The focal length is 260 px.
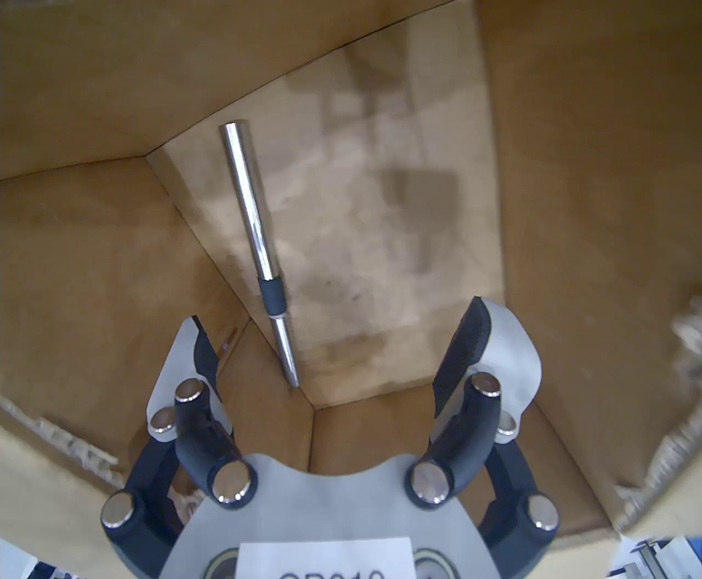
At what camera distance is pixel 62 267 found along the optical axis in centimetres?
11.6

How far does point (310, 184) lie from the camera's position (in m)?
0.190

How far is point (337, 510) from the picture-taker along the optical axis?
57mm

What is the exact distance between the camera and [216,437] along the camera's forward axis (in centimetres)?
6.7

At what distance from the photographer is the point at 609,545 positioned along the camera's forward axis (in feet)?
0.506

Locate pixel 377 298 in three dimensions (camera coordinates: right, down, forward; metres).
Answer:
(0.027, 0.013, 0.238)

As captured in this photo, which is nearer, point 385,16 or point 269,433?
point 385,16

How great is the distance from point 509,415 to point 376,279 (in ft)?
0.513

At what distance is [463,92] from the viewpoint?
16.1 centimetres

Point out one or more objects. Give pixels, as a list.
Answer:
- black band (273, 296)

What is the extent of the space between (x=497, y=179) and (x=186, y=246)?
234 millimetres

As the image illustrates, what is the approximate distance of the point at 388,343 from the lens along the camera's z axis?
0.265 m

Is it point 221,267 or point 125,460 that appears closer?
point 125,460

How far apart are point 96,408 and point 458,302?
25.1 cm

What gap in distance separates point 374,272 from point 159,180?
177 mm

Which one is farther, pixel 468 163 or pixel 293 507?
pixel 468 163

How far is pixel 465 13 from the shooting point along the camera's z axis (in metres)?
0.140

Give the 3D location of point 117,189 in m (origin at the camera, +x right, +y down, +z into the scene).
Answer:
(-0.140, -0.058, 0.156)
